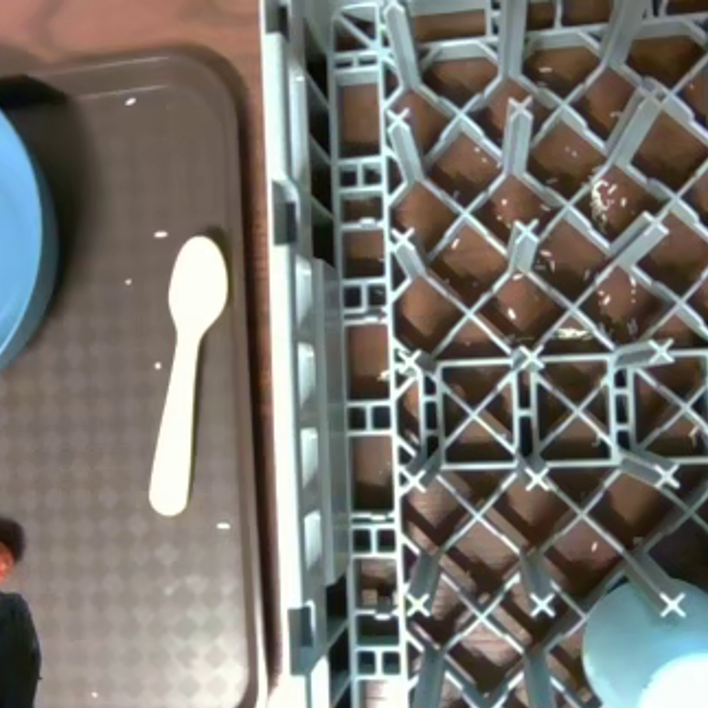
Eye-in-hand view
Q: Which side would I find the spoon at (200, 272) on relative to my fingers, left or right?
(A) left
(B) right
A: (A) left
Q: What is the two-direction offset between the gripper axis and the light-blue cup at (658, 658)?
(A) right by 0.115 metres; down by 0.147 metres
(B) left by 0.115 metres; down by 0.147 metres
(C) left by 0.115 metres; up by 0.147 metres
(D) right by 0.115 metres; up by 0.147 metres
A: (A) right by 0.115 metres; down by 0.147 metres
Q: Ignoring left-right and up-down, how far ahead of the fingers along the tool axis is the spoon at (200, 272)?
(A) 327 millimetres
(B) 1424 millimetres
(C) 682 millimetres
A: (A) 327 millimetres
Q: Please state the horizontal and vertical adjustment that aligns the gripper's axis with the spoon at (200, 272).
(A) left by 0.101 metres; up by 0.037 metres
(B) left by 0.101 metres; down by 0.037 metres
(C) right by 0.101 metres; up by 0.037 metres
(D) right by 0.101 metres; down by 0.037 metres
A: (B) left by 0.101 metres; down by 0.037 metres
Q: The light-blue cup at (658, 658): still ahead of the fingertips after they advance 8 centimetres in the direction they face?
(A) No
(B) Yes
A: (B) Yes
